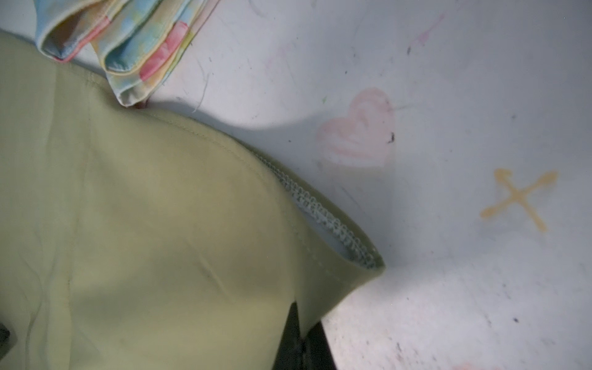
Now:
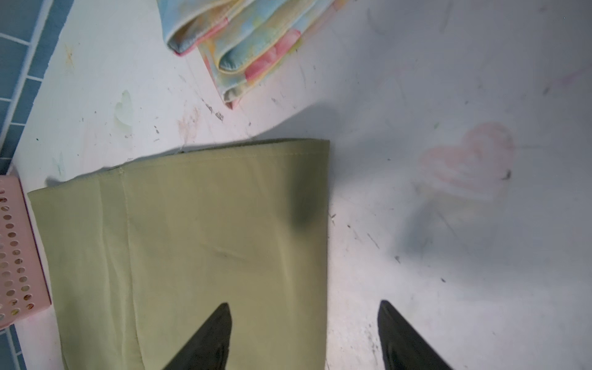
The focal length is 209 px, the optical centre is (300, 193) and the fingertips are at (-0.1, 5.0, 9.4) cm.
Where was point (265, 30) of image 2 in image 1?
[152, 25]
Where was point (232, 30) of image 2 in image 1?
[113, 28]
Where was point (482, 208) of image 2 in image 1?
[376, 174]
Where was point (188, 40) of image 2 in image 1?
[70, 44]
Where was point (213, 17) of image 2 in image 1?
[93, 17]
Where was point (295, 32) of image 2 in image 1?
[182, 25]
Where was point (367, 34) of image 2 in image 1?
[251, 19]
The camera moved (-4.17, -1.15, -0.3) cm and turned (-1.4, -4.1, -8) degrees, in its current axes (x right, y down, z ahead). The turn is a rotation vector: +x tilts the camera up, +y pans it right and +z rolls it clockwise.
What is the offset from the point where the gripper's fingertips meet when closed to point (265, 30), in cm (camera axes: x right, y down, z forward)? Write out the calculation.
Same point in image 1: (152, 25)
Lens distortion: small
Corrected for the turn = (152, 25) rotated by (1.4, 4.1, 8) degrees = (195, 6)
Shift in x = 195 − 265 = -70 px
Pixels from centre = 195 − 300 = -105 px
Depth = (focal length × move right − pixels from centre × move ahead) ÷ shift = (209 × (-4.17) − (-105) × (-0.3)) ÷ (-70) = (-871.53 − 31.5) ÷ (-70) = -903.03 ÷ (-70) = 12.9 cm
Right of the camera ≈ -2.2 cm
Down from the camera ≈ -9.5 cm
Offset = (right, down, depth) − fingertips = (-2.2, -9.5, 12.9) − (-0.1, 5.0, 9.4) = (-2.1, -14.5, 3.5) cm
Would closing now pinch that exact spot? no
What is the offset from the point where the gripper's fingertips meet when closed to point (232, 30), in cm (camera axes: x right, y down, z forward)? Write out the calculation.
Same point in image 1: (113, 28)
Lens distortion: small
Corrected for the turn = (113, 28) rotated by (1.4, 4.1, 8) degrees = (158, 6)
Shift in x = 158 − 232 = -74 px
Pixels from centre = 158 − 300 = -142 px
Depth = (focal length × move right − pixels from centre × move ahead) ÷ shift = (209 × (-4.17) − (-142) × (-0.3)) ÷ (-74) = (-871.53 − 42.6) ÷ (-74) = -914.13 ÷ (-74) = 12.4 cm
Right of the camera ≈ -4.1 cm
Down from the camera ≈ -9.1 cm
Offset = (right, down, depth) − fingertips = (-4.1, -9.1, 12.4) − (-0.1, 5.0, 9.4) = (-4.0, -14.1, 3.0) cm
Would closing now pinch that exact spot? no
